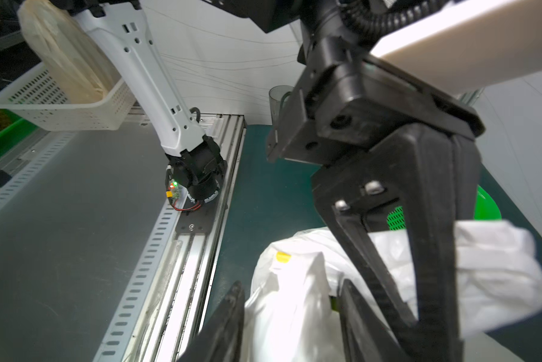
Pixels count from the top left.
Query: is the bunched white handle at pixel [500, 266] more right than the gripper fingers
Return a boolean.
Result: True
